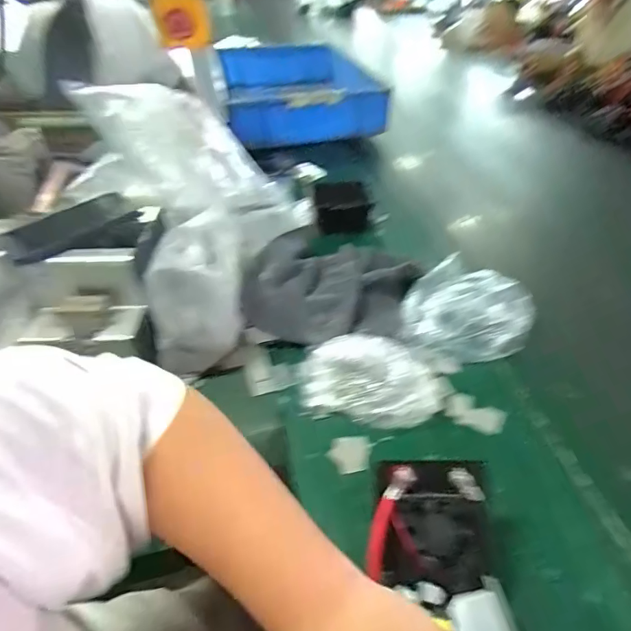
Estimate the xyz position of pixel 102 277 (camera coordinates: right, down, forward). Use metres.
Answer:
(-0.250, -0.046, 0.553)

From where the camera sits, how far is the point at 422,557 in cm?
36.2

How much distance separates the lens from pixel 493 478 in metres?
0.451

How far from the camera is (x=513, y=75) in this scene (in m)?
1.745

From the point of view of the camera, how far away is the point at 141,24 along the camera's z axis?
128.0 cm

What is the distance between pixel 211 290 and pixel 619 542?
0.504 metres

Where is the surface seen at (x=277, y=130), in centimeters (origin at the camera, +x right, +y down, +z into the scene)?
(-9.2, -46.0, 110.9)

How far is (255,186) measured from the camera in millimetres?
717

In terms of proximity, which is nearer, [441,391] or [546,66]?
[441,391]

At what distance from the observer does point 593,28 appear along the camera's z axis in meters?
1.629

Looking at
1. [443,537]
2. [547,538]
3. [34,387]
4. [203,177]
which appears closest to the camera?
[34,387]

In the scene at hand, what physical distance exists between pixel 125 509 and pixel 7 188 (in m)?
0.557

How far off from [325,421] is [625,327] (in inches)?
39.68

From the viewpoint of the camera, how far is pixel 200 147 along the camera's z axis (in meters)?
0.651

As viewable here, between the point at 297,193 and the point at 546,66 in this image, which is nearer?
the point at 297,193

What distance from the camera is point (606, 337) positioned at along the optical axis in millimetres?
1151

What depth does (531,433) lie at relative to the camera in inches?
19.34

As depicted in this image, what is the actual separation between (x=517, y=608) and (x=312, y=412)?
0.876ft

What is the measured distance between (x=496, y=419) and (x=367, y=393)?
0.152 meters

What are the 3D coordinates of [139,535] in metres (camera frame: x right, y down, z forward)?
(-0.121, 0.152, 0.326)

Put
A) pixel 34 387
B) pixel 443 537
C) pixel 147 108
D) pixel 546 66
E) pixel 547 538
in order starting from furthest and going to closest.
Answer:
pixel 546 66 > pixel 147 108 > pixel 547 538 > pixel 443 537 > pixel 34 387

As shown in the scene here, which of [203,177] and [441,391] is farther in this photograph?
[203,177]

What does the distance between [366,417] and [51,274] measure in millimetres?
398
